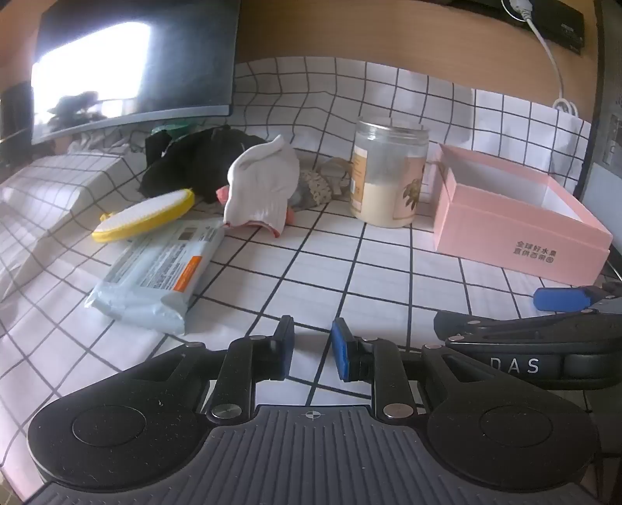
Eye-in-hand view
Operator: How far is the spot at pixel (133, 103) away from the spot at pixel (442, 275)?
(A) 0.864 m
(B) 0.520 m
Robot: (B)
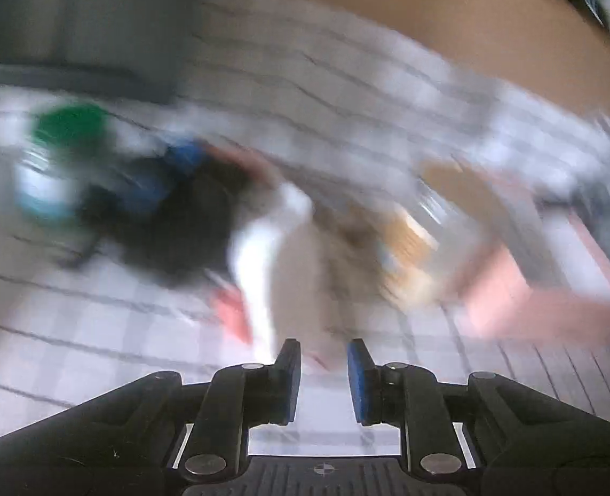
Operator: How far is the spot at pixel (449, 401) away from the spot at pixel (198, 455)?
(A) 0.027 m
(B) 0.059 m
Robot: (B)
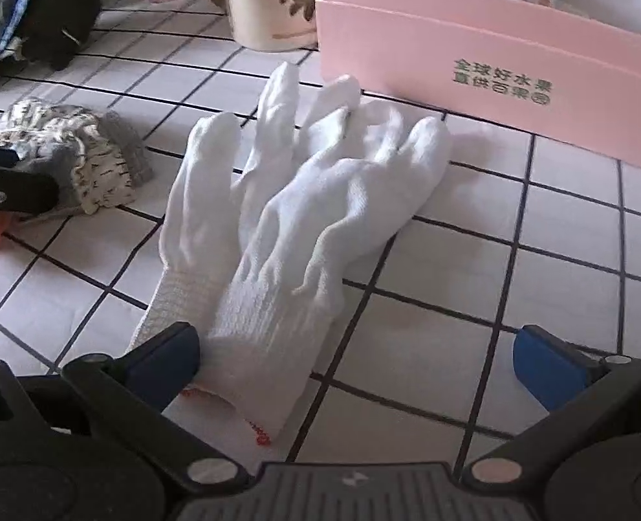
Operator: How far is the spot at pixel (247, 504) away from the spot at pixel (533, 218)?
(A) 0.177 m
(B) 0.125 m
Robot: (A)
